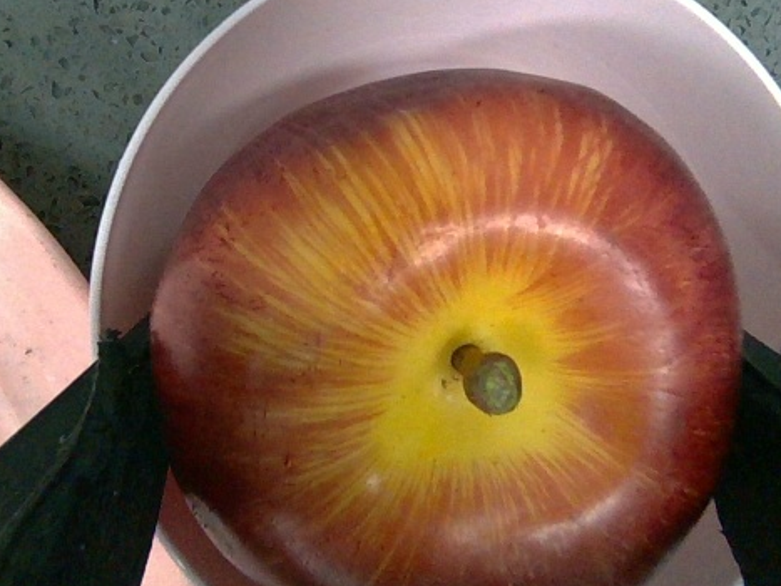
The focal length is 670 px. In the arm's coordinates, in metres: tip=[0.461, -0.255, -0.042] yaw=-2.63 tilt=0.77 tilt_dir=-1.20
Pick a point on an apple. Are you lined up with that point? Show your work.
Apple: pixel (449, 334)
Going straight down, the gripper lands at: (432, 332)
Gap right in the picture ≈ -0.006 m (measured in the arm's xy plane; from this camera angle, the point appears right of the landing spot)
Gap up in the picture ≈ -0.002 m
Picture right, in the arm's axes = (cos(yaw), sin(yaw)) = (cos(-2.63), sin(-2.63)) = (-0.872, -0.490)
Picture up, in the arm's axes = (-sin(yaw), cos(yaw)) = (0.490, -0.872)
Move = gap right · picture right + gap up · picture up = -0.006 · (-0.872, -0.490) + (-0.002) · (0.490, -0.872) = (0.004, 0.005) m
New position = tip + move = (0.461, -0.255) + (0.004, 0.005) = (0.465, -0.250) m
Length of the move = √(0.004² + 0.005²) = 0.006 m
Lined up (within 0.02 m)? 0.006 < 0.02, so yes
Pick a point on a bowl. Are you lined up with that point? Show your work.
Bowl: pixel (500, 0)
Going straight down, the gripper lands at: (432, 332)
Gap right in the picture ≈ 0.011 m
Gap up in the picture ≈ 0.055 m
Picture right, in the arm's axes = (cos(yaw), sin(yaw)) = (cos(-2.63), sin(-2.63)) = (-0.872, -0.490)
Picture up, in the arm's axes = (-sin(yaw), cos(yaw)) = (0.490, -0.872)
Move = gap right · picture right + gap up · picture up = 0.011 · (-0.872, -0.490) + 0.055 · (0.490, -0.872) = (0.017, -0.053) m
New position = tip + move = (0.461, -0.255) + (0.017, -0.053) = (0.478, -0.308) m
Length of the move = √(0.017² + (-0.053)²) = 0.056 m
Lined up (within 0.02 m)? 0.056 ≥ 0.02, so no
